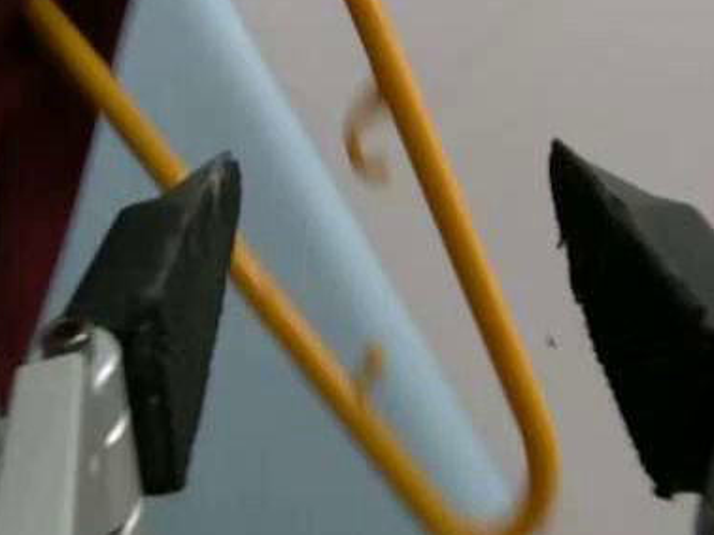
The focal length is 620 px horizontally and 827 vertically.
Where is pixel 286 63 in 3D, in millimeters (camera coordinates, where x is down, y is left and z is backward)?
(-188, 87, -738)

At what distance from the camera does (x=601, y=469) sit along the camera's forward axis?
63.1cm

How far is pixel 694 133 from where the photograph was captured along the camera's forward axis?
61.7 centimetres

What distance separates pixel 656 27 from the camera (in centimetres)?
63.8

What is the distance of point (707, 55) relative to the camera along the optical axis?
0.624 m

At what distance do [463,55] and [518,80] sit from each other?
0.064 m

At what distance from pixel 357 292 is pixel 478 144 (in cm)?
19.5

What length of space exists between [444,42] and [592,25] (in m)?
0.157

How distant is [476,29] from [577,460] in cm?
35.8

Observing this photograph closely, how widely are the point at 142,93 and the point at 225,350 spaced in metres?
0.236

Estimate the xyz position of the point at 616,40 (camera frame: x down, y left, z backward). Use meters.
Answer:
(-0.181, -0.275, -0.643)

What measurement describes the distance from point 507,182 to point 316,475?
0.306 meters

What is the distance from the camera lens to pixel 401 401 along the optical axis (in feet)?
1.894

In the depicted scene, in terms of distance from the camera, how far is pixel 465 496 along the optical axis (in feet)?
1.842

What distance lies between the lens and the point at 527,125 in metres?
0.656

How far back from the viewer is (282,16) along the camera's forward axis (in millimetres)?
737

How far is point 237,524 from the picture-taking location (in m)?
0.570

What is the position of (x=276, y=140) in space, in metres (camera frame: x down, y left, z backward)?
(-0.101, 0.086, -0.645)
